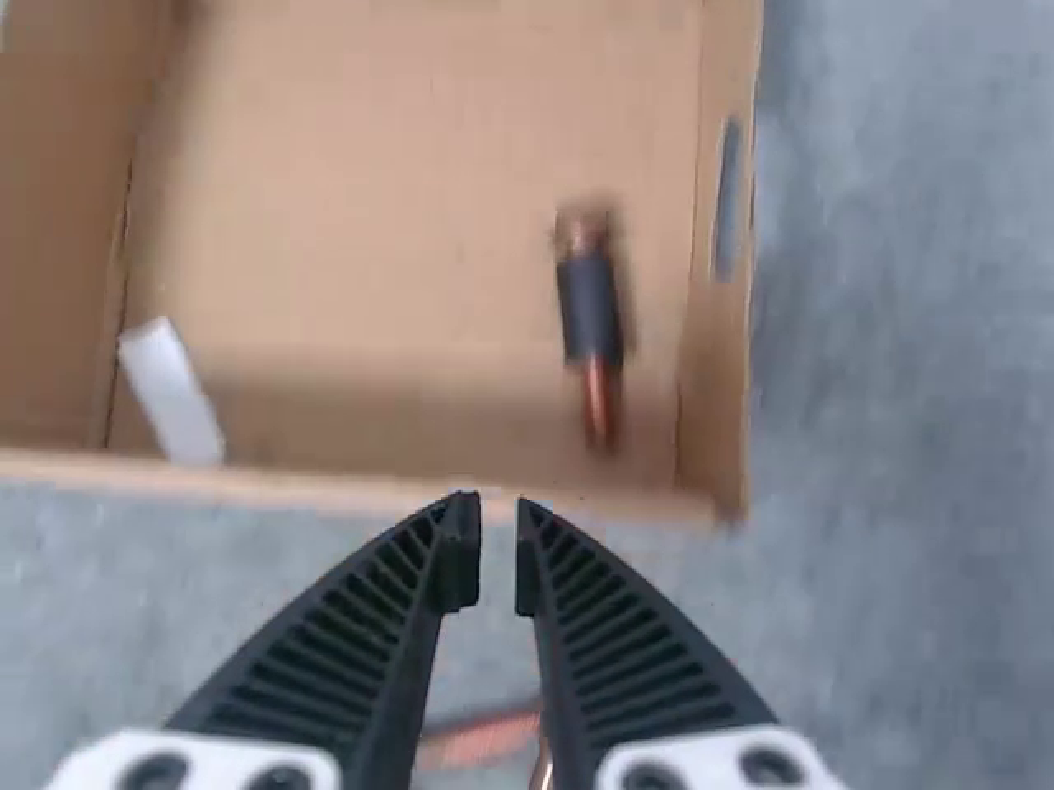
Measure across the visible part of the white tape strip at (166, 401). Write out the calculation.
Physical size: about 2.0 cm
Edge pixels: (143, 413), (201, 385)
Size in pixels = sqrt((201 - 143)^2 + (413 - 385)^2) = 64 px
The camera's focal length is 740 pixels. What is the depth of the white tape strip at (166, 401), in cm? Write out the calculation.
Depth = focal length * physical size / size in pixels = 740 * 2.0 / 64 = 23.1 cm
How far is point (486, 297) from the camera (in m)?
0.24
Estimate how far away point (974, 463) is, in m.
0.22
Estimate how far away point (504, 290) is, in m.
0.24
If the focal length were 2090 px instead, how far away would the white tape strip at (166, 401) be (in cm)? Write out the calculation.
Depth = focal length * physical size / size in pixels = 2090 * 2.0 / 64 = 65.3 cm
